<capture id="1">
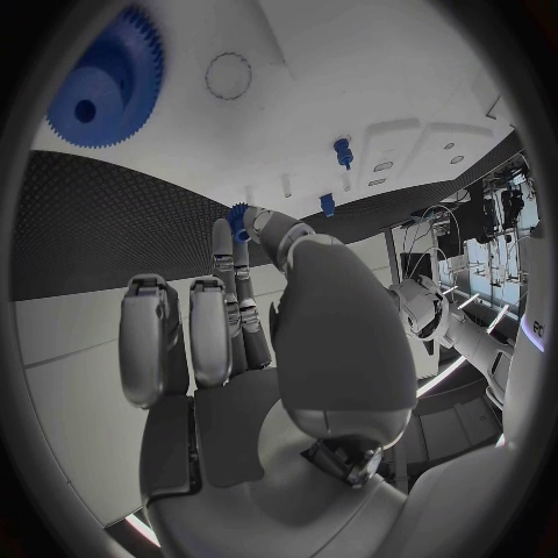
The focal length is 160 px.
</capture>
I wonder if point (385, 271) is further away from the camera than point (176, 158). yes
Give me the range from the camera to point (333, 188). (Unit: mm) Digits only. 204
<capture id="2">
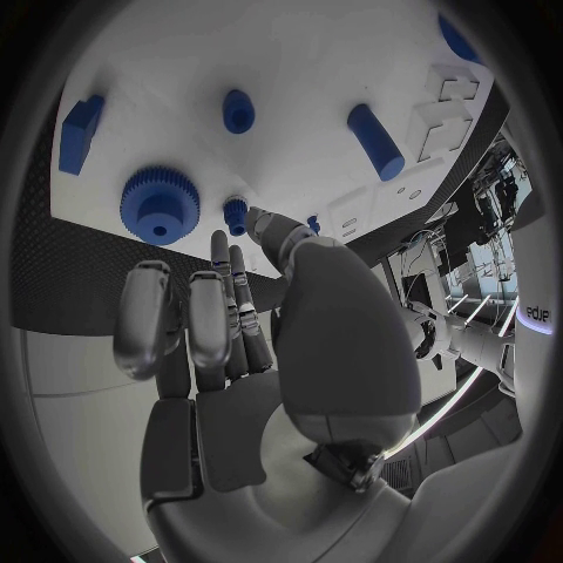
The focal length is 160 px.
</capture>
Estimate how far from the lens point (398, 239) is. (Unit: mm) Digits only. 498
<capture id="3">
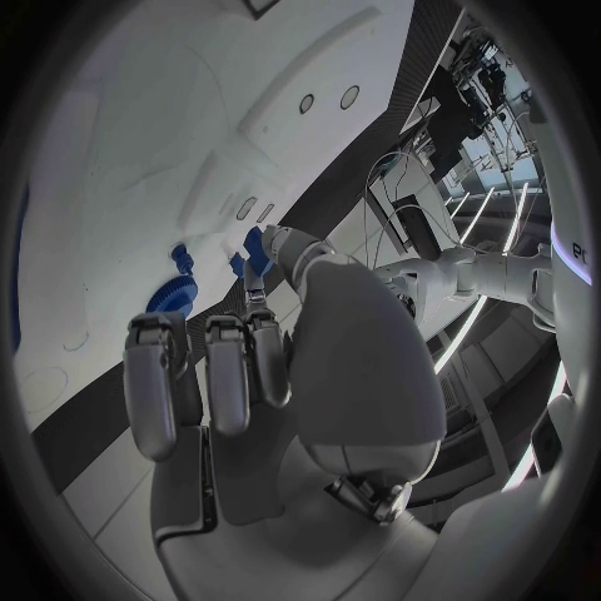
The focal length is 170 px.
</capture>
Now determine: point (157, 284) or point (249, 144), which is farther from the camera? point (157, 284)
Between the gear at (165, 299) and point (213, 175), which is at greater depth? gear at (165, 299)
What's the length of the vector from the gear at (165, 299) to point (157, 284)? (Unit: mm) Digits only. 15
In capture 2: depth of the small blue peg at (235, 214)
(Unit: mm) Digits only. 126
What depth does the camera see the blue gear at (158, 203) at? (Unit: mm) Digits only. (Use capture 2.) 82
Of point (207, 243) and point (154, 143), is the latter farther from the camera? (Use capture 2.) no
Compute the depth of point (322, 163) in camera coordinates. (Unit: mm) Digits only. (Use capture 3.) 182
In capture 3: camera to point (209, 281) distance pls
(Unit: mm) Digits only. 219
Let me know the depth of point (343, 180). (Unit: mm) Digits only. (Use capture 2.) 144
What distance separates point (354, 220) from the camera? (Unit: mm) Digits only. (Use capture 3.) 1228
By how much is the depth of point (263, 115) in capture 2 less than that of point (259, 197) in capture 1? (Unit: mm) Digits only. 114
